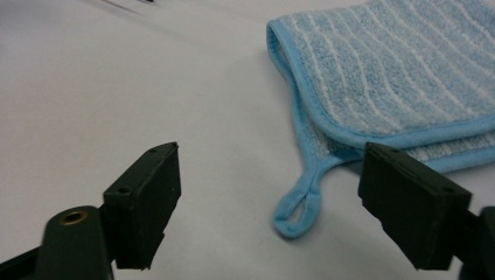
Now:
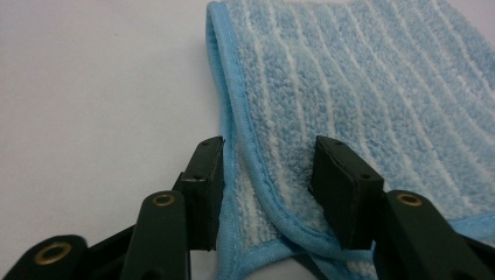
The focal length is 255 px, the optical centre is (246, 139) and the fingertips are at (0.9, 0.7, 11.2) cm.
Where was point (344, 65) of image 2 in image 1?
[368, 42]
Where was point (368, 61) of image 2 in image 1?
[386, 37]
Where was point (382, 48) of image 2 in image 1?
[396, 27]
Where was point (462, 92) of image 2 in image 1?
[466, 45]
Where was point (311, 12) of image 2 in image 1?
[338, 14]
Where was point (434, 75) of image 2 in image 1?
[440, 37]
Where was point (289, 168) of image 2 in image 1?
[336, 103]
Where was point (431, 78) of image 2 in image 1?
[437, 40]
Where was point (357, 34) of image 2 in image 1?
[375, 22]
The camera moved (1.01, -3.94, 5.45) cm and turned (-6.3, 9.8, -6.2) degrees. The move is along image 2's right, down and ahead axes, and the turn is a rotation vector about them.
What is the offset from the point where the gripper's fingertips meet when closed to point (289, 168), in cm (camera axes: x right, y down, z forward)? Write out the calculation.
In image 1: (336, 103)
Lens distortion: small
Corrected for the turn = (336, 103) rotated by (6.3, -9.8, 6.2) degrees = (295, 84)
Parallax in y = 84 - 168 = -84 px
Pixels from centre = 84 - 139 = -55 px
Depth = (focal length * move down - pixels from centre * move ahead) / parallax = (255 * (-3.94) - (-55) * 5.45) / (-84) = (-1004.7 - (-299.75)) / (-84) = -704.95 / (-84) = 8.4 cm
Right of the camera = (x - centre x) * depth / focal length = (289 - 246) * 8.4 / 255 = 1.4 cm
Down from the camera = (y - centre y) * depth / focal length = (168 - 139) * 8.4 / 255 = 1.0 cm
Offset = (right, down, depth) - fingertips = (1.4, 1.0, 8.4) - (0.9, 0.7, 11.2) = (0.5, 0.3, -2.8) cm
Between the fingers? maybe
